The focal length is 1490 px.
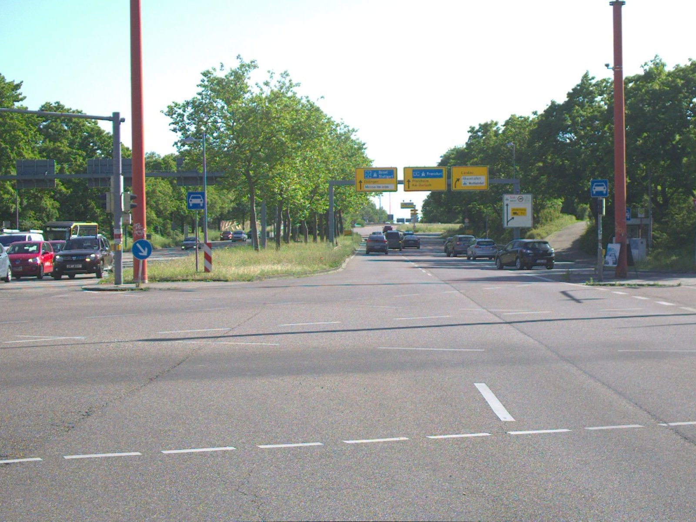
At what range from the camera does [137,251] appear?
46725 mm

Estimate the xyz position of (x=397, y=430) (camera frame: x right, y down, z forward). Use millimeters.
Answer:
(402, 1363, 12065)

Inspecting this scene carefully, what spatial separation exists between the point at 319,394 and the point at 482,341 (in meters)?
7.58

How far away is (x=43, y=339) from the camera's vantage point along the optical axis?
2183 centimetres

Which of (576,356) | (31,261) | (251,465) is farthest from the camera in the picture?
(31,261)

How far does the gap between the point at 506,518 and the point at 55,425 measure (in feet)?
16.9

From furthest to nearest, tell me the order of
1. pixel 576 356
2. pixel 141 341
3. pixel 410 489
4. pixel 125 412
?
pixel 141 341 > pixel 576 356 > pixel 125 412 > pixel 410 489

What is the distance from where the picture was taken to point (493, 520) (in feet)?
27.2

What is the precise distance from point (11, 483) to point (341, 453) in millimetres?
2595

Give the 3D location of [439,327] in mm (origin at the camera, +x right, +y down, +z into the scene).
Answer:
(1532, 1110, 25099)

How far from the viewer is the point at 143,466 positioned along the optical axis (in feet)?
33.3

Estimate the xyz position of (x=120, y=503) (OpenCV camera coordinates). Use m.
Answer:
(-1.35, 1.43, 8.83)

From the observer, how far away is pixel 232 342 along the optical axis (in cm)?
2120

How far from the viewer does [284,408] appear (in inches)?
525

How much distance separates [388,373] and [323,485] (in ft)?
23.6

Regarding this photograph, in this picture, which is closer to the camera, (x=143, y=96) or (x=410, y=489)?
(x=410, y=489)

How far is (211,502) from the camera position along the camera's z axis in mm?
8915

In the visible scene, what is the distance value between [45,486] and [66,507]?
0.73 metres

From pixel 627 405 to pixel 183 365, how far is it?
6.03 metres

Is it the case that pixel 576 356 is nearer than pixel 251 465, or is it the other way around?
pixel 251 465

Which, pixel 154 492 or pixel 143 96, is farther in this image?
pixel 143 96

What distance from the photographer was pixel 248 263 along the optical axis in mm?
55613

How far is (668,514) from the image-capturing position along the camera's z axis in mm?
8578
